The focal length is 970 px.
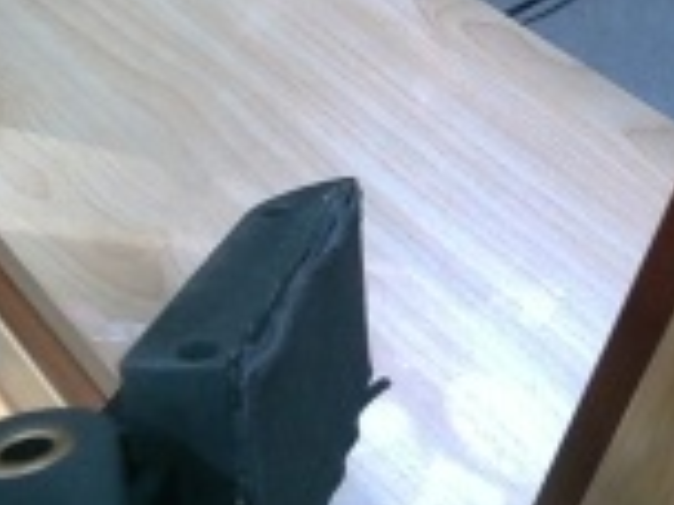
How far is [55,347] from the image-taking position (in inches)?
9.30

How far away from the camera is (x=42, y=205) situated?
24.5cm

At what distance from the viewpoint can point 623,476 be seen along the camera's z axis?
10.7 centimetres

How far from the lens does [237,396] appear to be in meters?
0.071

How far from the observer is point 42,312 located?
24.1 cm

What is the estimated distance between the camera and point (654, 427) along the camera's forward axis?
0.332 ft

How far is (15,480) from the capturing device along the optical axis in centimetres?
6.8
